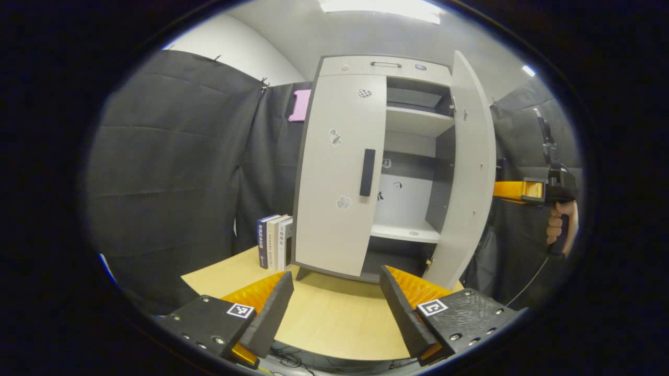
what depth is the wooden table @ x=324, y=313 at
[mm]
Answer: The depth is 424mm.
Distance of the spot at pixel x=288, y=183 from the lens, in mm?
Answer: I'd say 1083mm.
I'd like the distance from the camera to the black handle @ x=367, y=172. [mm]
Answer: It's 455mm away.
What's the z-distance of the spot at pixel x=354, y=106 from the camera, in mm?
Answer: 482mm.
